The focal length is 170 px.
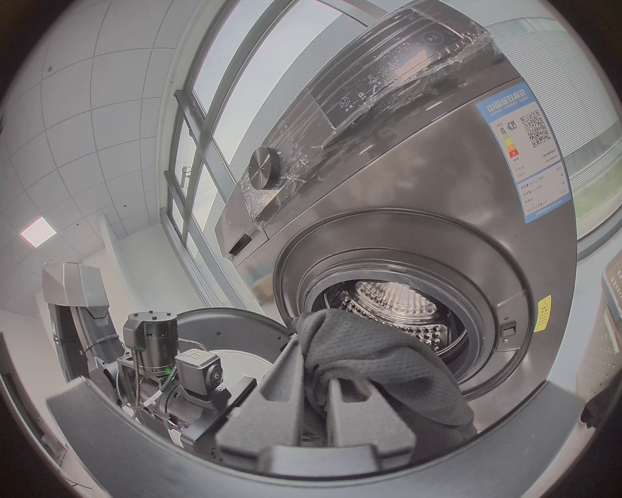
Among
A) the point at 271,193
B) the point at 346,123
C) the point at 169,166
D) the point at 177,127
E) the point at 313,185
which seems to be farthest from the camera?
the point at 169,166

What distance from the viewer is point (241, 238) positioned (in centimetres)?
32.6

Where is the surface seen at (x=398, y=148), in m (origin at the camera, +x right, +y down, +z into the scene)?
(0.077, -0.089, 0.127)

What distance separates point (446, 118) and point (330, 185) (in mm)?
131

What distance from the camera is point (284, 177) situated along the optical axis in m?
0.202

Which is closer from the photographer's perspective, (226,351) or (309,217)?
(309,217)

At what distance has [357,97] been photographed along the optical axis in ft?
0.394

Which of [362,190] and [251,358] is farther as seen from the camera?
[251,358]

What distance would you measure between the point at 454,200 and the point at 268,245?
27.0cm

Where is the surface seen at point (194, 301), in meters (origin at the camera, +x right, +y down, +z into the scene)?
(-2.429, 1.103, 2.962)

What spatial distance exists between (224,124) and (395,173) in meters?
1.700

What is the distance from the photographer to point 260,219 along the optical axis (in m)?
0.266

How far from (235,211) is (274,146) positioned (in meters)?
0.163

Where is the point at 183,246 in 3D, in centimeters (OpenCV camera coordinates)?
(-282.4, -2.6, 315.4)

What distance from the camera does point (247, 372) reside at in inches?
10.95

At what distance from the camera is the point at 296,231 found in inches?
9.47

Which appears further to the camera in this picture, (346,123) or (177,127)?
(177,127)

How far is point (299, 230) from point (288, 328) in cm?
27.4

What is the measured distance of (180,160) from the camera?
188.6 centimetres

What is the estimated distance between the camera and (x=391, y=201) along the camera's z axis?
153 millimetres

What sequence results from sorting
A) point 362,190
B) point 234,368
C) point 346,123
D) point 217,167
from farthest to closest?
1. point 217,167
2. point 234,368
3. point 362,190
4. point 346,123

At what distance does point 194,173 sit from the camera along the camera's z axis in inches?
67.28

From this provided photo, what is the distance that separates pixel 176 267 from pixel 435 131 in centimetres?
423.4
